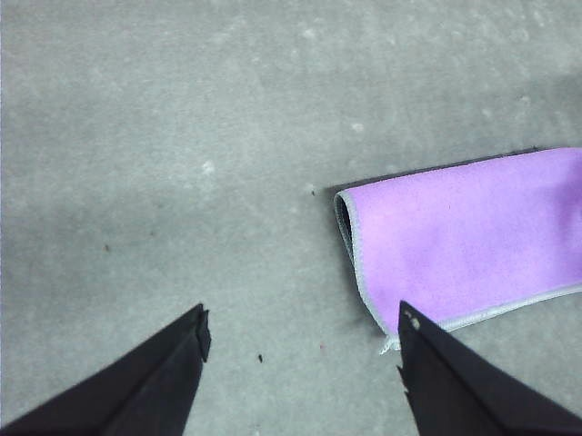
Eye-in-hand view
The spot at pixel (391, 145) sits 14in from the camera.
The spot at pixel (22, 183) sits 11in from the camera.
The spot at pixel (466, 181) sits 13in from the camera.
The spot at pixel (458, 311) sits 12in from the camera.
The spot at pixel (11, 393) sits 10in from the camera.
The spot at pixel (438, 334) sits 4in from the camera.
